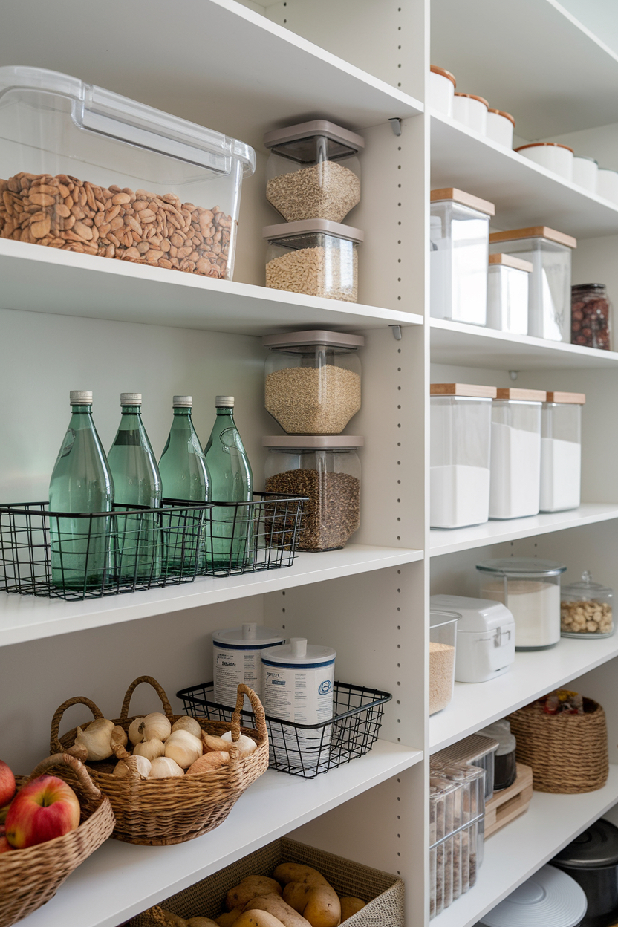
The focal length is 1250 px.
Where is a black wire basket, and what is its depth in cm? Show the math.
Pixel: (307, 738)
Opposite edges: (186, 710), (376, 734)
Size in pixels = sqrt((376 - 186)**2 + (734 - 710)**2) = 192 px
True size ~ 30.6 cm
Distance from the camera = focal length * true size / size in pixels = 1250 * 30.6 / 192 = 199.2 cm
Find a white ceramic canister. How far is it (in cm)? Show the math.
Pixel: (298, 700)
Opposite edges: (298, 638), (298, 767)
Size in pixels = 767 - 638 = 129 px
True size ~ 20.1 cm
Distance from the camera = focal length * true size / size in pixels = 1250 * 20.1 / 129 = 194.8 cm
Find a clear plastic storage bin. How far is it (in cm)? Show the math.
Pixel: (460, 453)
Opposite edges: (457, 526), (461, 383)
Size in pixels = sqrt((461 - 457)**2 + (526 - 383)**2) = 143 px
True size ~ 26.7 cm
Distance from the camera = focal length * true size / size in pixels = 1250 * 26.7 / 143 = 233.4 cm
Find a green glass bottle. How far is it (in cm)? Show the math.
Pixel: (81, 497)
Opposite edges: (79, 587), (82, 391)
Size in pixels = sqrt((82 - 79)**2 + (587 - 391)**2) = 196 px
True size ~ 26.1 cm
Distance from the camera = focal length * true size / size in pixels = 1250 * 26.1 / 196 = 166.5 cm
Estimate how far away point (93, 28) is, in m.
1.66
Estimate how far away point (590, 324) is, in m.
2.75
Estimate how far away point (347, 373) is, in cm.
204.7
